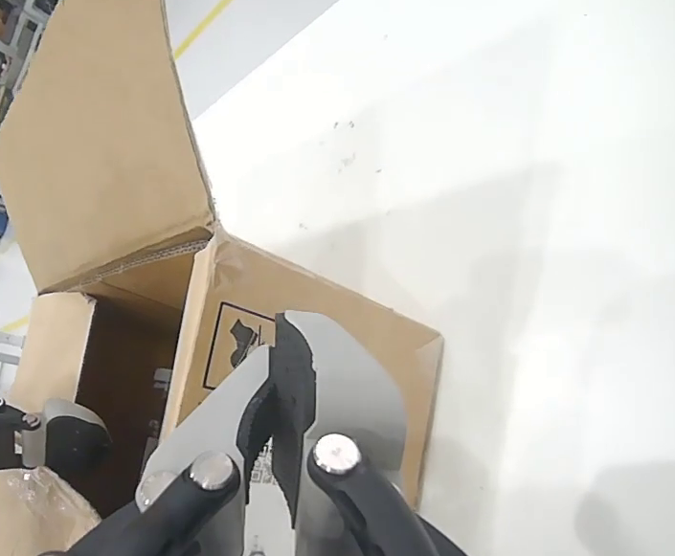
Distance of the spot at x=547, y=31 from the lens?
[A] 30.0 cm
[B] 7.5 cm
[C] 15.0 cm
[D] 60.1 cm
[A] 30.0 cm
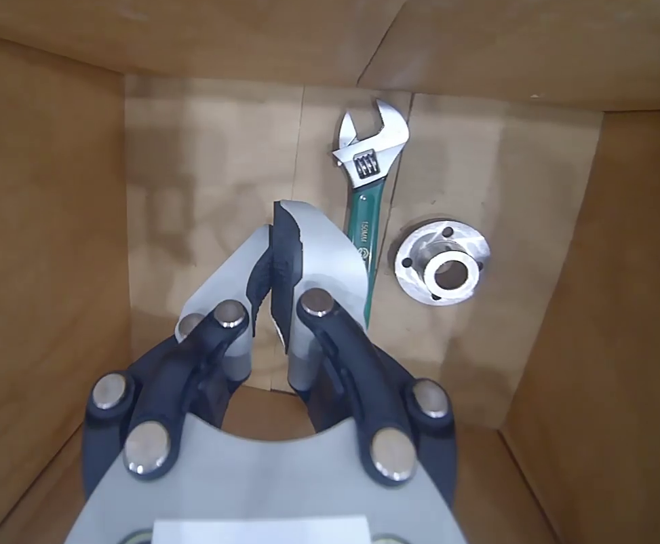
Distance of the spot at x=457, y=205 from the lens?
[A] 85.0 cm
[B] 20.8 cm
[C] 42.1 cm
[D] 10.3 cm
[B] 20.8 cm
